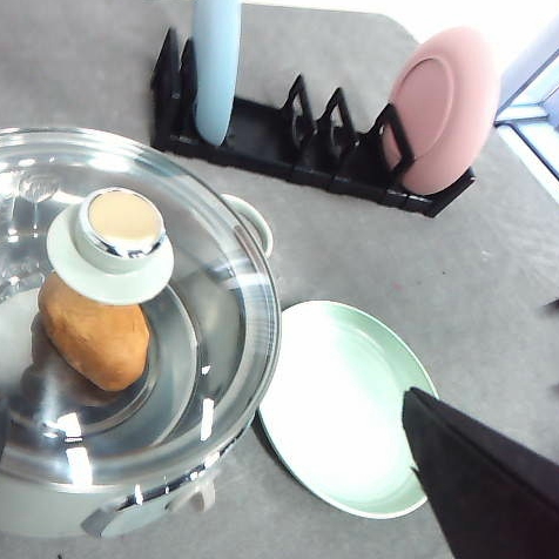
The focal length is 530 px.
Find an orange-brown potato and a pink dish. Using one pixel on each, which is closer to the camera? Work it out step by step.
Orange-brown potato: at (99, 341), depth ≈ 34.8 cm
Pink dish: at (444, 108), depth ≈ 60.6 cm
Compare the depths: 34.8 < 60.6
Closer: orange-brown potato
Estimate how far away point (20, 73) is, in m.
0.599
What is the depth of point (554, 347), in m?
0.690
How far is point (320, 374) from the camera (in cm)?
52.5
